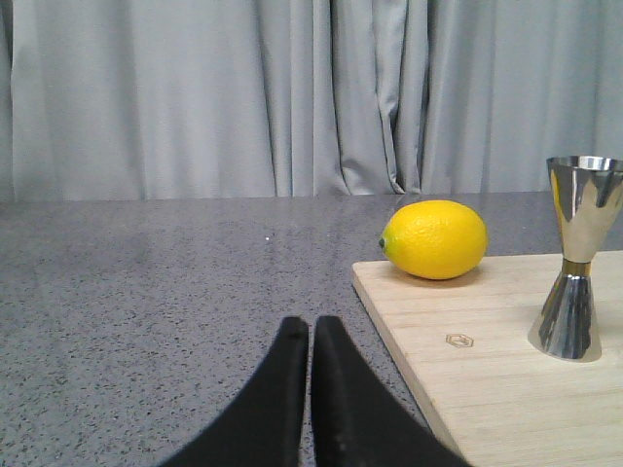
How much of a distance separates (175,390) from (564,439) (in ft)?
0.684

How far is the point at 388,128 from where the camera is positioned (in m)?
0.719

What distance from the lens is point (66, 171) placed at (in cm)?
69.8

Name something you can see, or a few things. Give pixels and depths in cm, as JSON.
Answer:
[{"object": "lemon", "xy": [434, 239], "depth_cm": 36.5}]

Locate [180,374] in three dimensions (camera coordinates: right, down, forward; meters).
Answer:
(-0.083, 0.101, 0.305)

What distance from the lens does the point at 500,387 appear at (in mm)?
262

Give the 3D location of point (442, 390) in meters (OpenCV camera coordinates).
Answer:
(0.070, 0.095, 0.258)

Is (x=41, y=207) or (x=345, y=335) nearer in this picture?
(x=345, y=335)

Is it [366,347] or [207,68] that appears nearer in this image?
[366,347]

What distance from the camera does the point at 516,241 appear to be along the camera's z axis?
55.4cm

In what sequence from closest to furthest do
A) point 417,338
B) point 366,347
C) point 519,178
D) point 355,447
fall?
1. point 355,447
2. point 417,338
3. point 366,347
4. point 519,178

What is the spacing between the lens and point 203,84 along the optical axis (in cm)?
69.1

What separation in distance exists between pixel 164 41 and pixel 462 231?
52.2 cm

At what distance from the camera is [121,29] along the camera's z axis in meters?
0.671

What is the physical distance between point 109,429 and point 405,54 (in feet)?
2.009

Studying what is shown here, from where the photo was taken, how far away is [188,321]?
0.369 m

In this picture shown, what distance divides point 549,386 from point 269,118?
22.09 inches

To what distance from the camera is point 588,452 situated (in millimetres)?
216
